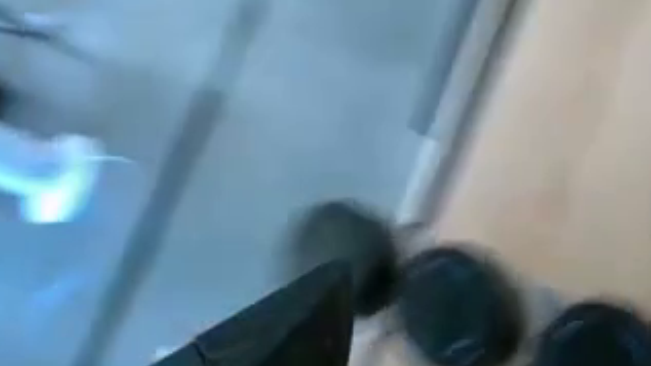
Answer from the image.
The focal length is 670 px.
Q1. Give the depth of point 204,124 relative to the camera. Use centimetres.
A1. The depth is 198.9cm.

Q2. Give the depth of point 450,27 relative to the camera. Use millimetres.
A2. 1515mm from the camera.

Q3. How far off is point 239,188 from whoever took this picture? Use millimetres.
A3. The depth is 1803mm.

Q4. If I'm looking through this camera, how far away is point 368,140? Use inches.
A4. Maybe 61.4in.

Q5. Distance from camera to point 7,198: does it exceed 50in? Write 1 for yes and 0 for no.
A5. 1

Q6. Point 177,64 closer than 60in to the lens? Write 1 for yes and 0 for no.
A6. 0

